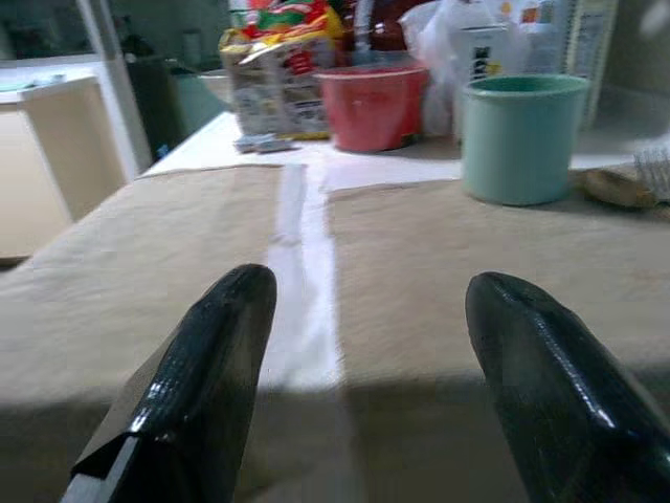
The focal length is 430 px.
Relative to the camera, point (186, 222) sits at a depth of 0.317 m.
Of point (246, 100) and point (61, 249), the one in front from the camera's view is point (61, 249).
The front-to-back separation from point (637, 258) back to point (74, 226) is 0.105 m.
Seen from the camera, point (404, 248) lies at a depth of 0.253 m.
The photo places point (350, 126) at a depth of 0.436 m.
